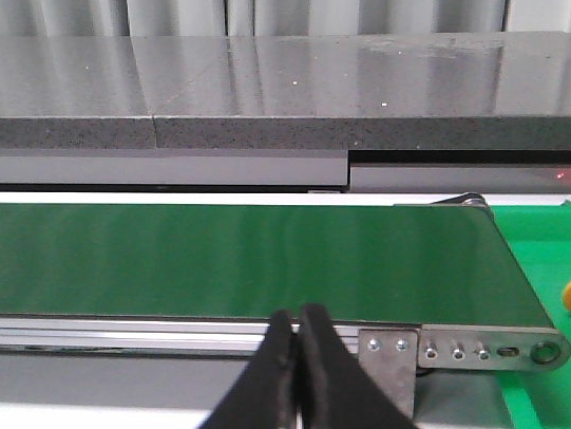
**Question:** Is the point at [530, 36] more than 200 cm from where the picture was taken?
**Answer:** Nope.

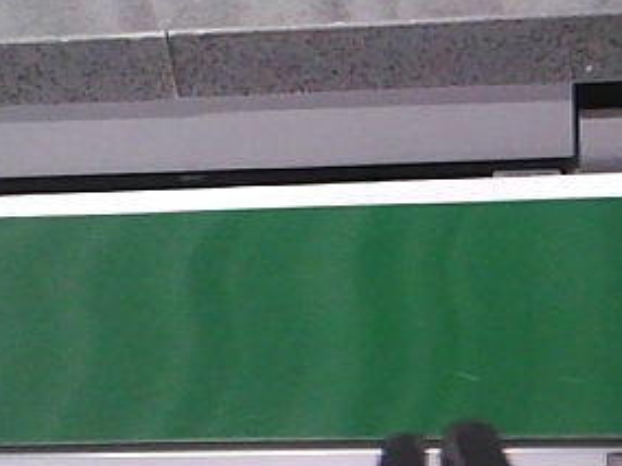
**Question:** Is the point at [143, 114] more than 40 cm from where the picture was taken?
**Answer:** Yep.

